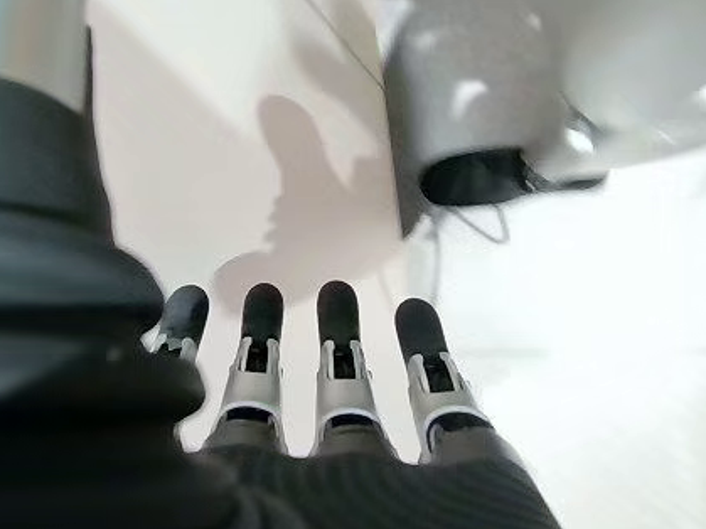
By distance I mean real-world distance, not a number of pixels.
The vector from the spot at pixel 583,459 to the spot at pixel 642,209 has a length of 23.7 centimetres.
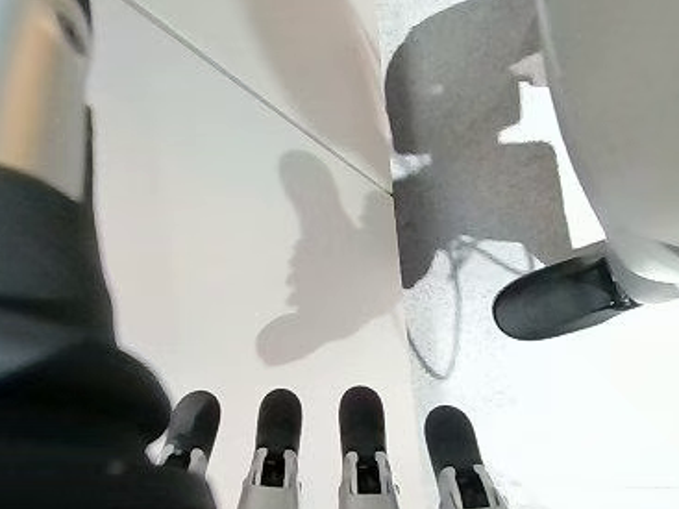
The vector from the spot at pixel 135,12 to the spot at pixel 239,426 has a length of 15.1 centimetres.
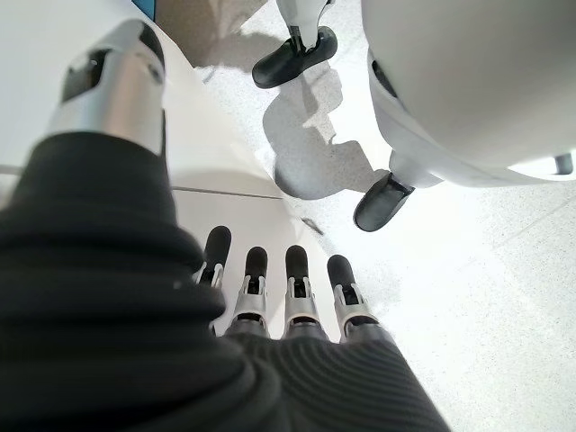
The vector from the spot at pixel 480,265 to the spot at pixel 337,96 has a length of 39.4 centimetres.
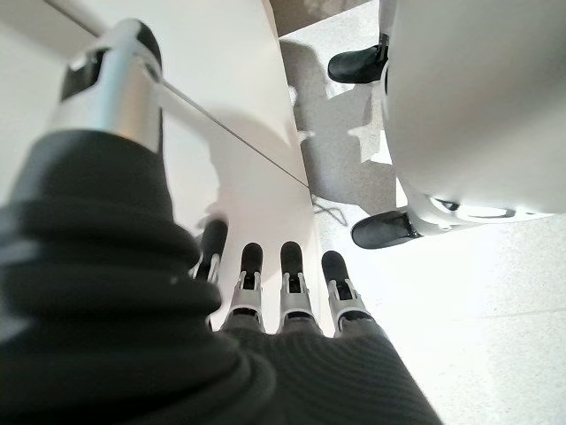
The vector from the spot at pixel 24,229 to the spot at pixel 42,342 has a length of 1.8 centimetres.
